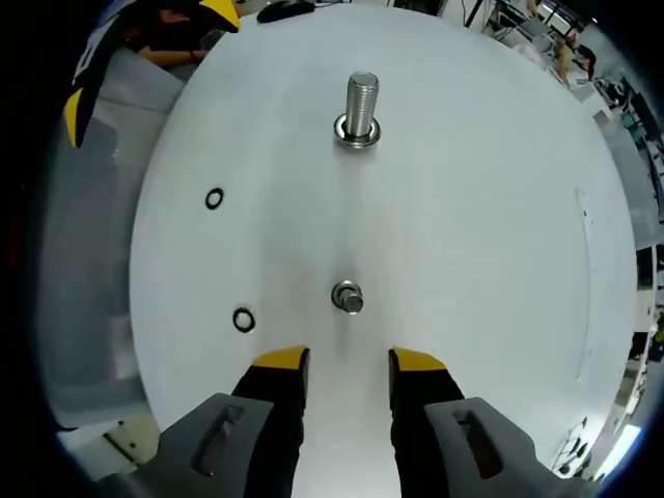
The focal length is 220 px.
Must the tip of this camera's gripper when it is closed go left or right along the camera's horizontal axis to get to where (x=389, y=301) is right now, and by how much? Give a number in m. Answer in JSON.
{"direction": "right", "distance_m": 0.030}

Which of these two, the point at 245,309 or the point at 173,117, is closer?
the point at 245,309

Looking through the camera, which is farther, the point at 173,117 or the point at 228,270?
the point at 173,117

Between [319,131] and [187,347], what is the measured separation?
21.2cm

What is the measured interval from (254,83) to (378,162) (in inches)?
6.72

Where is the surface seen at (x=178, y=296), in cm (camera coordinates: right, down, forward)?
(-13.3, 3.5, 14.4)

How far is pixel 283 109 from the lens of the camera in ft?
0.553

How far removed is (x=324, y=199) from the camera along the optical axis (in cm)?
15.6

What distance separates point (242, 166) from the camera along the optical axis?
159 mm

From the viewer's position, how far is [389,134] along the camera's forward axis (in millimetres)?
165

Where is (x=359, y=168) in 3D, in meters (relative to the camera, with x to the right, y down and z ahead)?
(0.015, -0.065, 0.160)

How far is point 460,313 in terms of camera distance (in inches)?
5.72

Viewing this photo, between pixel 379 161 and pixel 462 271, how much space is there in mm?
107

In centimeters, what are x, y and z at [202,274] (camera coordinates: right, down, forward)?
(-10.6, 1.6, 14.7)

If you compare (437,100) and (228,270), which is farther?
(437,100)

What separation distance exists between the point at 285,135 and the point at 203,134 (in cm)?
9.2

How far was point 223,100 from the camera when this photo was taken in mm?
172

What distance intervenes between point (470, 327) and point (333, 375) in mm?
110

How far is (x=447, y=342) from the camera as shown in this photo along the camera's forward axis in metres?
0.142

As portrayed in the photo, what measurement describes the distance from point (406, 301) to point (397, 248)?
0.123ft

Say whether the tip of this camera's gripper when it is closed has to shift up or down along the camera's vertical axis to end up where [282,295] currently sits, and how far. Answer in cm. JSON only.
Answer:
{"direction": "up", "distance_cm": 3.4}

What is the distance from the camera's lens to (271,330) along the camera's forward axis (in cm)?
14.2

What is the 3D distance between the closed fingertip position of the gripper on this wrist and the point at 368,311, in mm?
34

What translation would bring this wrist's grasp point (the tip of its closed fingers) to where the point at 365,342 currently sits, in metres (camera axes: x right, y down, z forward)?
(0.014, -0.001, 0.017)

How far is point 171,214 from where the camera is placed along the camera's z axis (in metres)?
0.154
